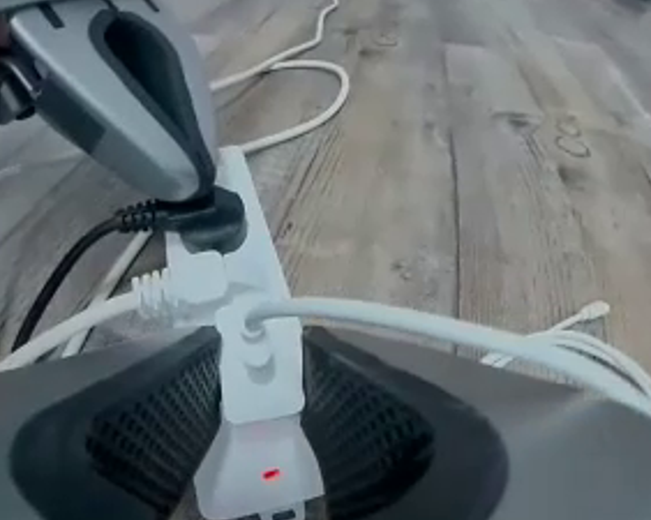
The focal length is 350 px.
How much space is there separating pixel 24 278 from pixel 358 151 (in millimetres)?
282

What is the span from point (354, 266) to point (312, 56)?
317 millimetres

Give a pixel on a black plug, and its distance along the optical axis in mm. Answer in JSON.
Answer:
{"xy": [190, 220], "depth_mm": 168}

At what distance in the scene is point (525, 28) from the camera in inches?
19.86

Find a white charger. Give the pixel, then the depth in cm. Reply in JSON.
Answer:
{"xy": [227, 290], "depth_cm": 16.9}

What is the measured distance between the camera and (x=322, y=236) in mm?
238

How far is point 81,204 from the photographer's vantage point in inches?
9.46

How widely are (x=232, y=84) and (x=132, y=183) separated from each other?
0.274m

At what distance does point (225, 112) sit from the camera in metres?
0.320

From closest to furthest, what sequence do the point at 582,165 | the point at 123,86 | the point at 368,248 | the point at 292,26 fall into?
1. the point at 123,86
2. the point at 368,248
3. the point at 582,165
4. the point at 292,26

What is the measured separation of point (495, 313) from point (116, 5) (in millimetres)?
271

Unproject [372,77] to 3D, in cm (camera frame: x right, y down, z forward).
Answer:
(6.1, -20.7, 37.1)

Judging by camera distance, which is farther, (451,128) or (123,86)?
(451,128)

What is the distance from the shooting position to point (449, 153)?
0.964 ft

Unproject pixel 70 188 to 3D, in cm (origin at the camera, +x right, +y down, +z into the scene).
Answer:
(-21.8, -5.1, 24.8)

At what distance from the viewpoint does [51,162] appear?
0.869ft

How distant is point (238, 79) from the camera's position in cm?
35.6

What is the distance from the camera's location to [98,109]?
108 mm

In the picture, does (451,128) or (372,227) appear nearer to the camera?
(372,227)
